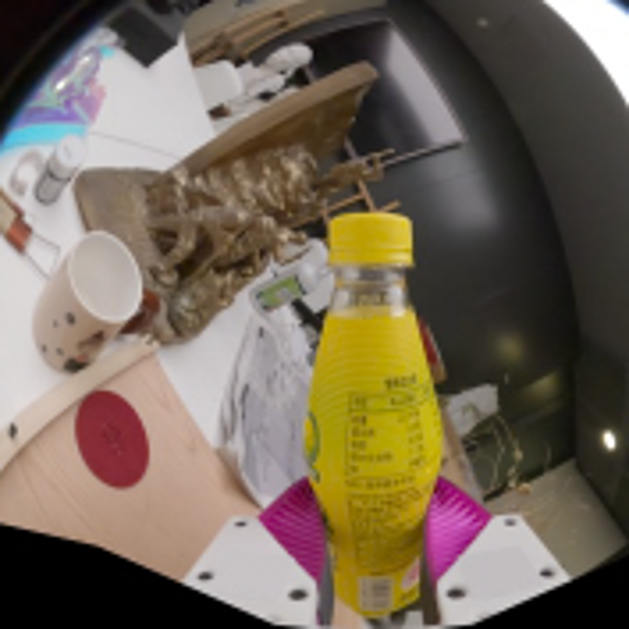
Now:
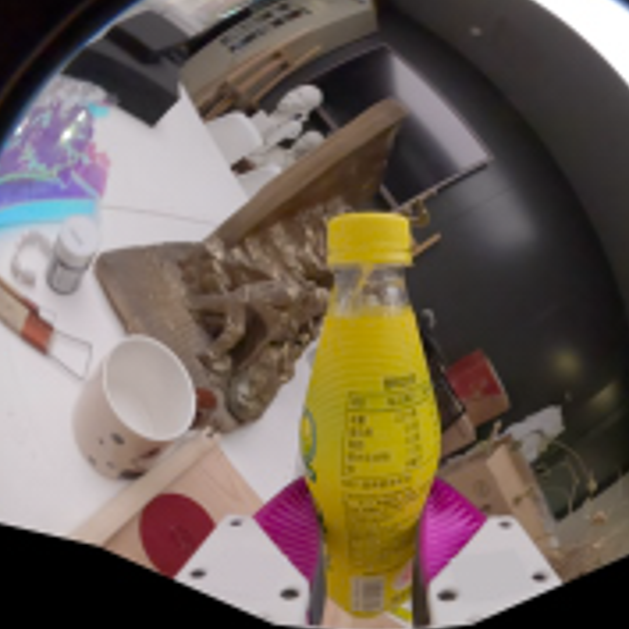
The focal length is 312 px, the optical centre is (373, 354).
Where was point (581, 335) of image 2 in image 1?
[526, 321]
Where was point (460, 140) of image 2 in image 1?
[438, 117]
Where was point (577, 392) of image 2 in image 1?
[516, 376]
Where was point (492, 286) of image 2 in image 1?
[443, 259]
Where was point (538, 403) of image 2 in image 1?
[475, 379]
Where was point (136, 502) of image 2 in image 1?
[74, 394]
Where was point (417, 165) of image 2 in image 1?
[390, 133]
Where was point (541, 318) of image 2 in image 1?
[489, 298]
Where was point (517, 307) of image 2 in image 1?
[465, 283]
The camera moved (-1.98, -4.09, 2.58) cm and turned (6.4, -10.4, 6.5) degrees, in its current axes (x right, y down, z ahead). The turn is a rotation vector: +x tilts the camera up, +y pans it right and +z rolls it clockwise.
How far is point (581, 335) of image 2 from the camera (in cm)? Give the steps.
Same point in image 1: (526, 321)
Lens distortion: too large to triangulate
Estimated depth ≈ 228.3 cm
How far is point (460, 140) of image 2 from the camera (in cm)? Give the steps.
Same point in image 1: (438, 117)
Lens distortion: too large to triangulate
Estimated depth ≈ 183.9 cm
